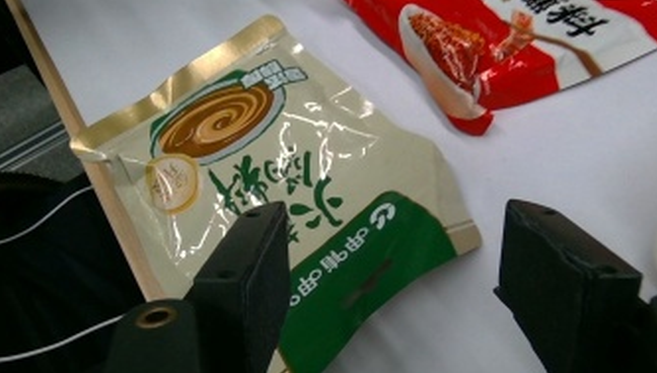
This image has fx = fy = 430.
Prompt: How far back from the lens is the spot at (340,44)?
A: 425 mm
B: 148 mm
C: 251 mm
Response: C

Prompt: How far into the scene is the spot at (389,306), counting from the camera?
A: 1188 mm
B: 616 mm
C: 166 mm
D: 319 mm
Response: C

Prompt: I want to know how far the spot at (322,150) is from the camera.
A: 355 mm
B: 123 mm
C: 209 mm
Response: C

Prompt: Is the spot at (652,22) at less than 86 mm from the camera?
A: Yes
B: No
Response: B

Prompt: Is the spot at (440,131) less than 300 mm away from where the picture was taken?
A: No
B: Yes
Response: B

Prompt: Where along the depth axis is the spot at (533,101), counting from the camera?
A: 420 mm
B: 204 mm
Response: B

